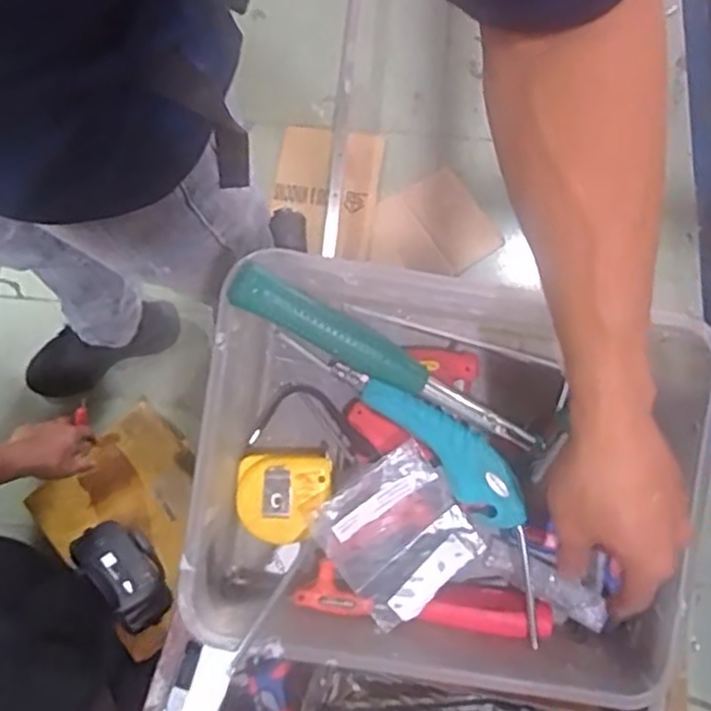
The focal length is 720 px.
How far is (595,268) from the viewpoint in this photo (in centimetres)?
36.4

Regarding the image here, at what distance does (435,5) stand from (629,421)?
4.292 ft

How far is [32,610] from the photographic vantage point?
519 mm

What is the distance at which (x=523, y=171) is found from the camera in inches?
14.25

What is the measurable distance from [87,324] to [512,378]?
30.96 inches

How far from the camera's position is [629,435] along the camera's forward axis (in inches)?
15.97

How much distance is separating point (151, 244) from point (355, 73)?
0.992 metres

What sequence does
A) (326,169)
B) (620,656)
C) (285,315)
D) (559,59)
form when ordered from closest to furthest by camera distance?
(559,59) < (285,315) < (620,656) < (326,169)

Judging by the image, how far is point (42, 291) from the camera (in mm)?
1344

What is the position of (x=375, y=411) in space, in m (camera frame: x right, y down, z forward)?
(0.015, 0.041, 0.533)

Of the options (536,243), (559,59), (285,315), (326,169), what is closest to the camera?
(559,59)

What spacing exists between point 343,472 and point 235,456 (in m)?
0.081

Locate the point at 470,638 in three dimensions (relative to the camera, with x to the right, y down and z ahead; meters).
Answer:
(0.085, 0.207, 0.529)

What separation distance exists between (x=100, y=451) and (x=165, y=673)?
753mm

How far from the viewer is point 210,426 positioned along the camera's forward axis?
49.1 centimetres

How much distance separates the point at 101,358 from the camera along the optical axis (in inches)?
48.46

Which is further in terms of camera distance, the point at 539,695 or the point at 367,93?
the point at 367,93

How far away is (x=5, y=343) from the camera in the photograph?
4.378 feet

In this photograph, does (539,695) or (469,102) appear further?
(469,102)

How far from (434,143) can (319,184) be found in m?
0.243

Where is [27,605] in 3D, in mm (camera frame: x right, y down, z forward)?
(-231, 176, 519)

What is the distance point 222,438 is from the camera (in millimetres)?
509

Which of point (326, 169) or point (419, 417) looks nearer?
point (419, 417)
